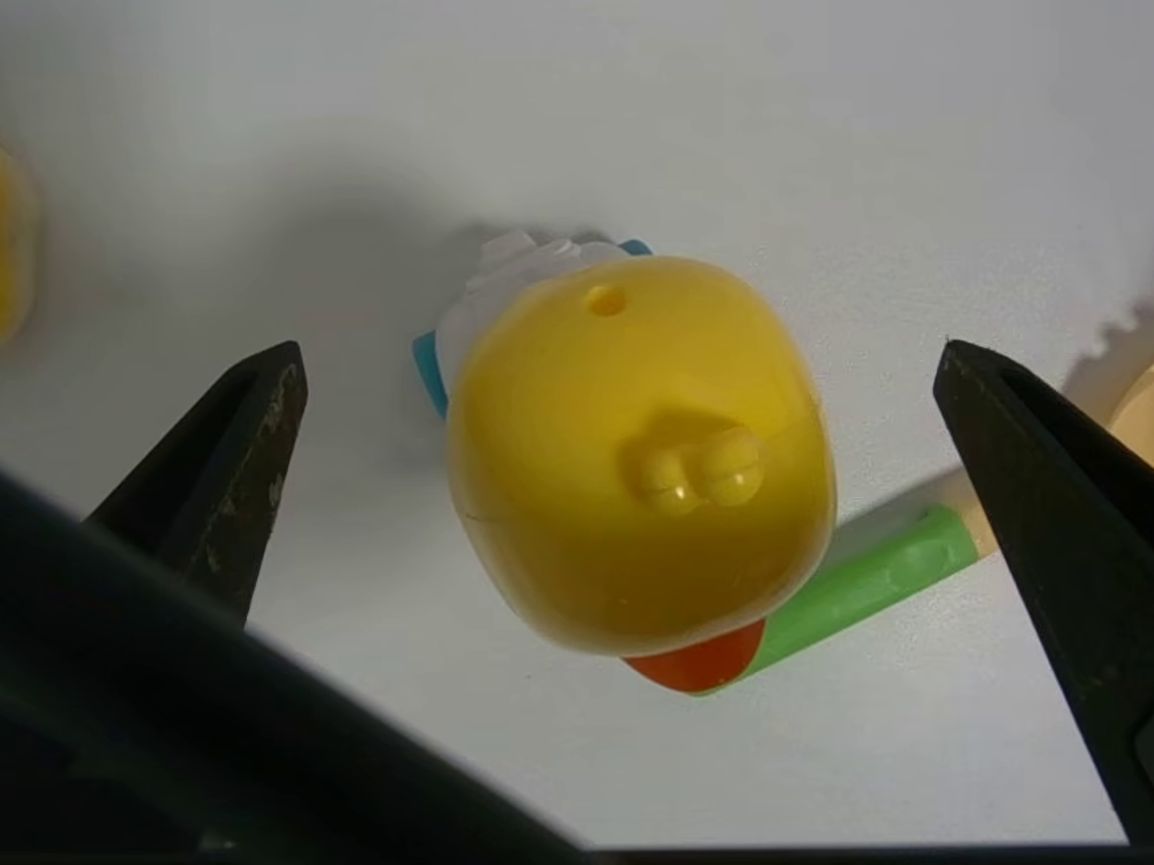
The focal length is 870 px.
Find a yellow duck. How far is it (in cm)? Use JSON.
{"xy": [644, 485], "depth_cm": 8.9}
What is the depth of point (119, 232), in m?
0.21
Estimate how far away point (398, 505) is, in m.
0.21
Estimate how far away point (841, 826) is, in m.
0.22
